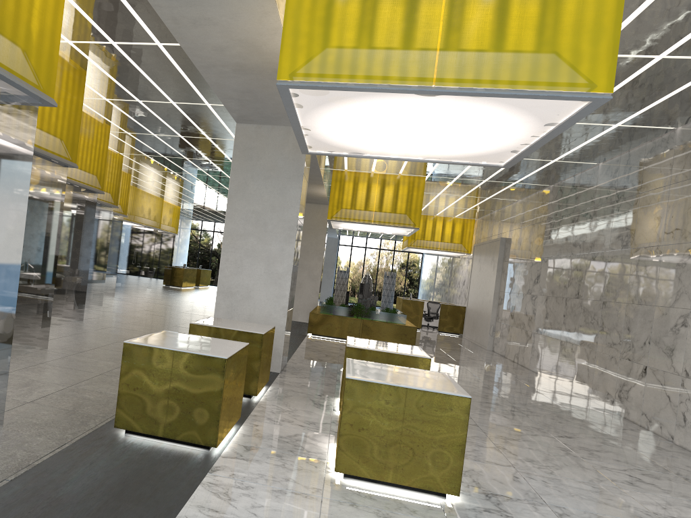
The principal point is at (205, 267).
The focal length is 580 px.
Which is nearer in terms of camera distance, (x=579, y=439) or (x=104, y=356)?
(x=579, y=439)

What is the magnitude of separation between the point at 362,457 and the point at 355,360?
164 centimetres

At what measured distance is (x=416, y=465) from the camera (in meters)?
6.12

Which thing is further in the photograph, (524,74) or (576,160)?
(576,160)

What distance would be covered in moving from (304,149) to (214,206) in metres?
29.3

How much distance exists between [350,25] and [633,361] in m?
10.6

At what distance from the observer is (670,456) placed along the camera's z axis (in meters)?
9.18

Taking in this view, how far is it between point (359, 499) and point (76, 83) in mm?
9469

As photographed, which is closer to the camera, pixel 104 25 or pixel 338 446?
pixel 338 446

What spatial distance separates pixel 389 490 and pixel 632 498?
327 centimetres

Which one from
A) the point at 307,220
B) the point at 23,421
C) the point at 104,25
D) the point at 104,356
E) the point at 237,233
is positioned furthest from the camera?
the point at 307,220

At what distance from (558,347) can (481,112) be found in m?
12.8

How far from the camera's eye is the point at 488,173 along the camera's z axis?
57.6 feet

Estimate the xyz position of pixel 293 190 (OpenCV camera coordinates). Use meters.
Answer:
(1.92, -1.68, 12.51)

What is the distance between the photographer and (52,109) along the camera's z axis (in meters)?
11.0

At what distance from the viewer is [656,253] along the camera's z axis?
11521mm

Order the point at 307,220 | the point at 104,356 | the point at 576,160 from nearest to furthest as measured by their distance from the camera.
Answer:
the point at 104,356
the point at 576,160
the point at 307,220

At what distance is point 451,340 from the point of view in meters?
25.4

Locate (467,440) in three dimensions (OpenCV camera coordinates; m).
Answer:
(3.95, 2.61, 8.69)

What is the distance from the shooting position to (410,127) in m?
7.02

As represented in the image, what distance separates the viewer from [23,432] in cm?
668

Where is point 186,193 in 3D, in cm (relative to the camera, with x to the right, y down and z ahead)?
(-106, -421, 3252)

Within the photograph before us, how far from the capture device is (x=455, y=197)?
75.3 ft
